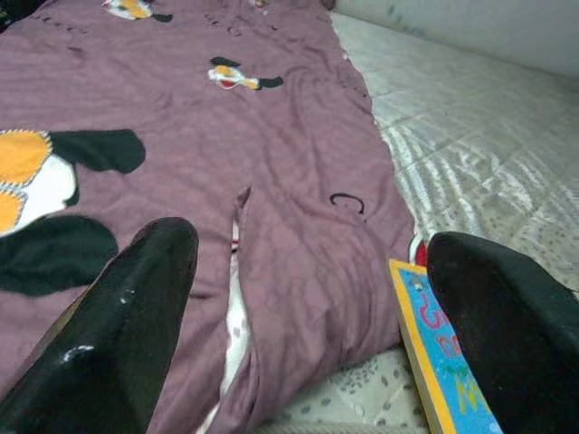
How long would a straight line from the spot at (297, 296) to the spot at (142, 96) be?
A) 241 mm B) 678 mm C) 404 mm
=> C)
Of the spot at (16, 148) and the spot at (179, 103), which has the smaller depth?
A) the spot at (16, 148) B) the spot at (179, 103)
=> A)
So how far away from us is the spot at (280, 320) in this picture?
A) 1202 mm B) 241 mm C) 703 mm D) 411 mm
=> B)
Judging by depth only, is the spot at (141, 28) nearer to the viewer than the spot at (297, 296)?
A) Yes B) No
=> B)
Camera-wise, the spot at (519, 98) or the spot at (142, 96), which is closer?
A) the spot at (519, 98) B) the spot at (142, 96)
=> B)
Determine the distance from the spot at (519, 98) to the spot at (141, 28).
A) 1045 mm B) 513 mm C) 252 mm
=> A)
